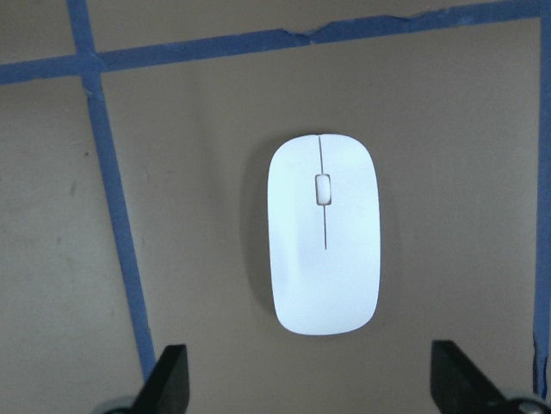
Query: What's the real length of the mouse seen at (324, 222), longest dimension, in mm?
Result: My estimate is 112 mm.
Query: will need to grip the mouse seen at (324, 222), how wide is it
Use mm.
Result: 57 mm
